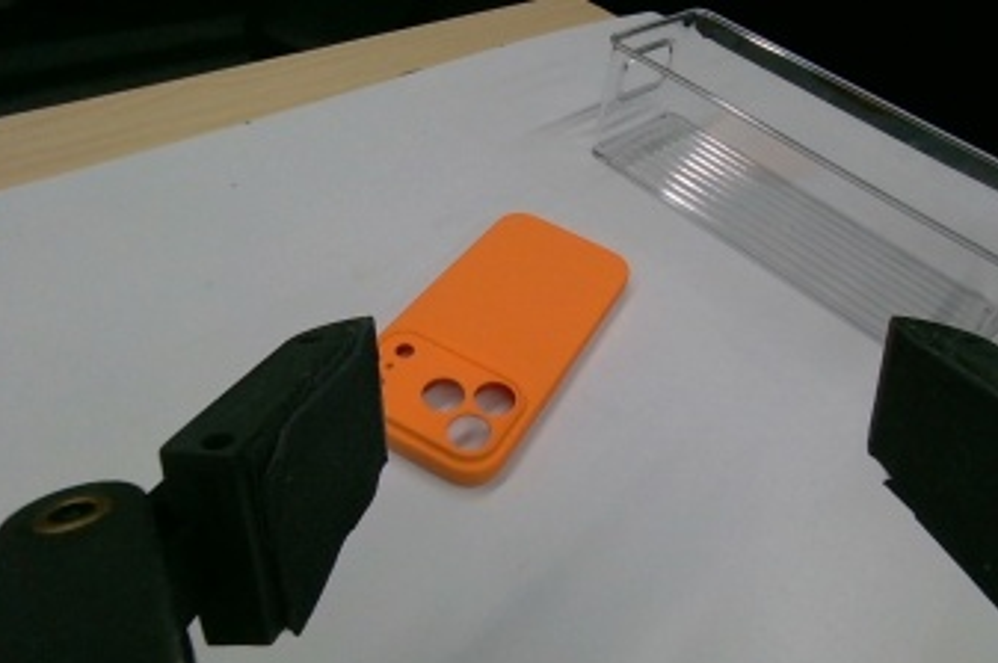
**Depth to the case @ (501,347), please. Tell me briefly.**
Along the camera's viewing axis, the case @ (501,347) is 27.9 cm out.

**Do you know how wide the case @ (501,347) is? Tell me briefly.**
The estimated width of the case @ (501,347) is 7.7 cm.

